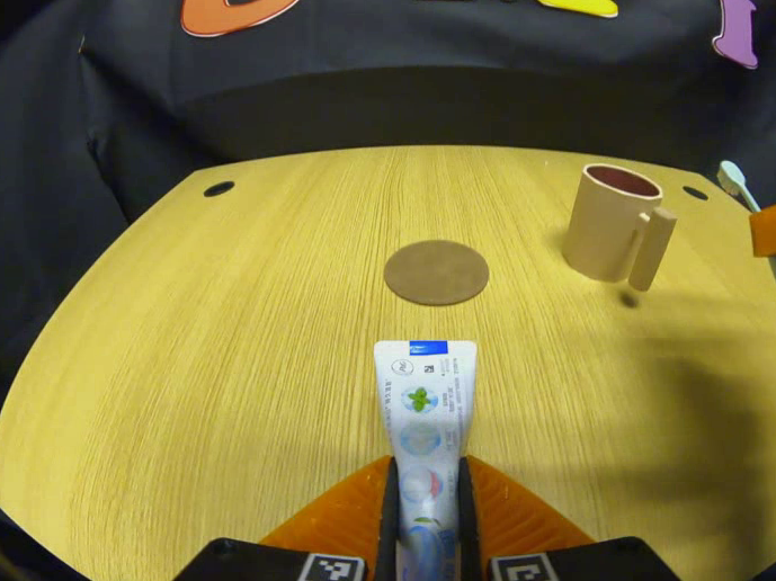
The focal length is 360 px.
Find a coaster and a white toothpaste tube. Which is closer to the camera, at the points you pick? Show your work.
Coaster: pixel (434, 273), depth ≈ 30.8 cm
White toothpaste tube: pixel (424, 368), depth ≈ 14.6 cm
Comparison: 14.6 < 30.8
Closer: white toothpaste tube
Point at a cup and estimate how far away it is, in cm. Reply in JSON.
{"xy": [620, 230], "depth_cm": 26.7}
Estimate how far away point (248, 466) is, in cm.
18.0
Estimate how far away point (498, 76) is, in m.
0.442
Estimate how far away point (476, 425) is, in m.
0.209
